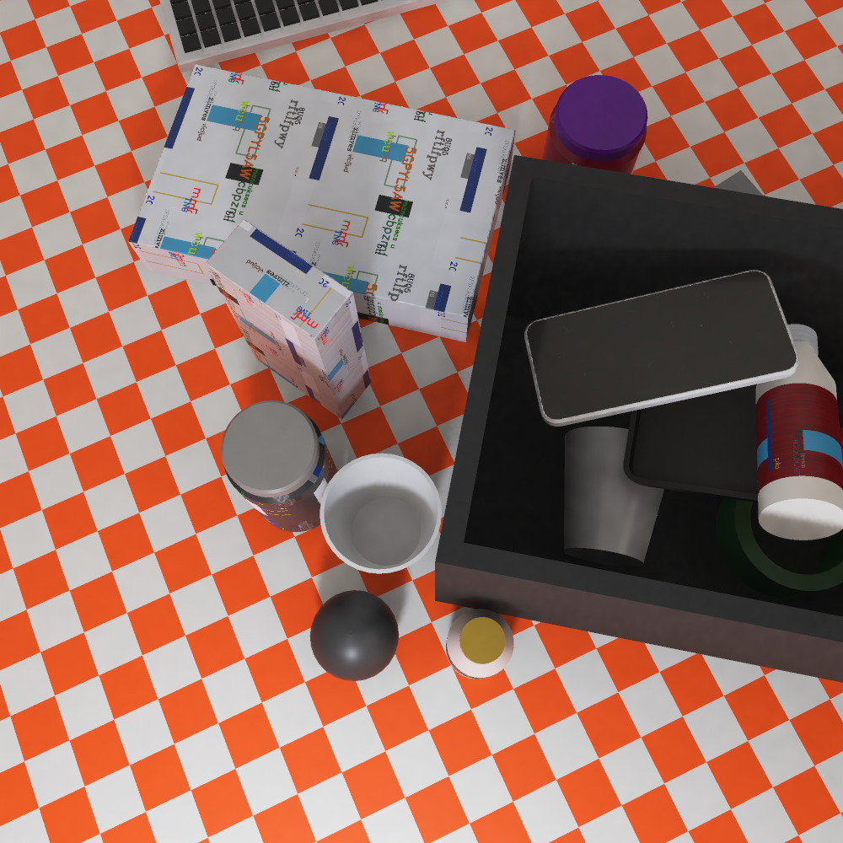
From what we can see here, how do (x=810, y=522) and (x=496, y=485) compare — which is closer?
(x=810, y=522)

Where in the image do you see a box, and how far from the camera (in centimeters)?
(331, 194), 75.1 centimeters

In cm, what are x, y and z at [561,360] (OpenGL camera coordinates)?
(9.1, 3.9, -58.6)

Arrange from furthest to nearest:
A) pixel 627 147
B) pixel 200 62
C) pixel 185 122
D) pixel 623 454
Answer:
pixel 200 62, pixel 185 122, pixel 627 147, pixel 623 454

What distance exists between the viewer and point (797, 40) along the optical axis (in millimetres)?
853

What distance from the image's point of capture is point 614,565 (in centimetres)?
69.4

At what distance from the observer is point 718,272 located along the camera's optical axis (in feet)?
2.077

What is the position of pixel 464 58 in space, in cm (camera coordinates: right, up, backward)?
(4.1, 34.1, -85.2)

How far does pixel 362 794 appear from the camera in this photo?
0.669 meters

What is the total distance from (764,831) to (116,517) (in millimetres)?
546

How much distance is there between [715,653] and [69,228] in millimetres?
645

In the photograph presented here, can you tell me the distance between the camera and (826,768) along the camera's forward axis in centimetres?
67.0

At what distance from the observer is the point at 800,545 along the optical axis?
714 mm

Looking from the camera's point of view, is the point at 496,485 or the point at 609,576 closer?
the point at 609,576

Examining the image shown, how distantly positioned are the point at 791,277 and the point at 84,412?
55.8cm

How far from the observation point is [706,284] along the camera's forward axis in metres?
0.586

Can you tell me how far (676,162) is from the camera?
2.681ft

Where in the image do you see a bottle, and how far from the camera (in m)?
[800,448], 0.525 m

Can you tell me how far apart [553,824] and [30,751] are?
1.287ft
